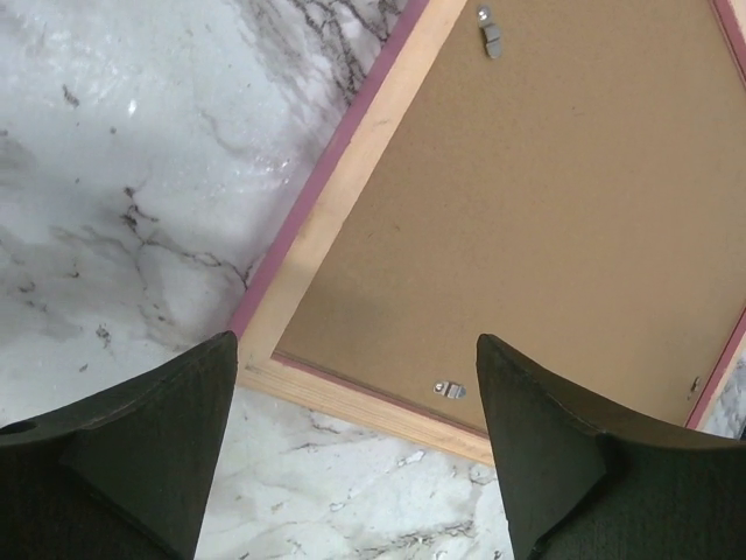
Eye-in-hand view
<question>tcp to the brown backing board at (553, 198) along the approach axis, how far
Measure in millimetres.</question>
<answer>125 mm</answer>
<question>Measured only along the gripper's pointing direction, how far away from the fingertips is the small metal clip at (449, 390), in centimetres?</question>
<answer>4.0 cm</answer>
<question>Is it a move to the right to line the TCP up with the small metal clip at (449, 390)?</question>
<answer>yes</answer>
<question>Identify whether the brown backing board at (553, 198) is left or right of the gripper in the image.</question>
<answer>right</answer>
